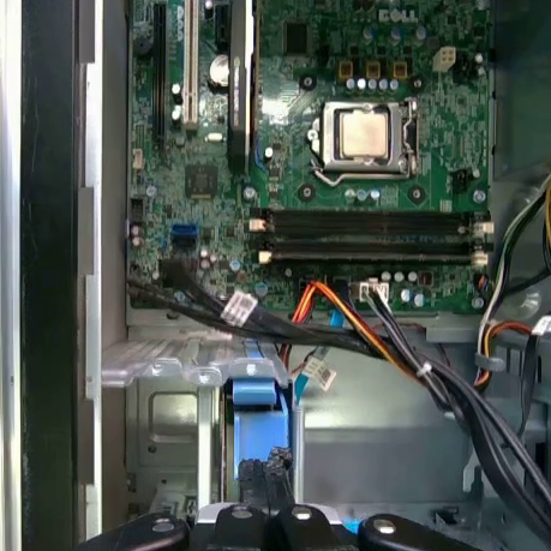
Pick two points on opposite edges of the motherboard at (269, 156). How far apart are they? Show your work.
Actual size ≈ 24.4 cm
Edge pixels: (131, 156), (489, 156)
Size in pixels = 489 - 131 = 358 px
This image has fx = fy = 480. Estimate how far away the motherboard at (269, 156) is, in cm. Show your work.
Distance = focal length · actual size / size in pixels = 480 · 24.4 / 358 = 32.7 cm
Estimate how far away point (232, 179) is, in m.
0.321
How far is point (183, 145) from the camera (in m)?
0.319
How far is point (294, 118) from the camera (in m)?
0.321
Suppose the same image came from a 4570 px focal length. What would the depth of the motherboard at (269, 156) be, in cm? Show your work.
Distance = focal length · actual size / size in pixels = 4570 · 24.4 / 358 = 311.5 cm
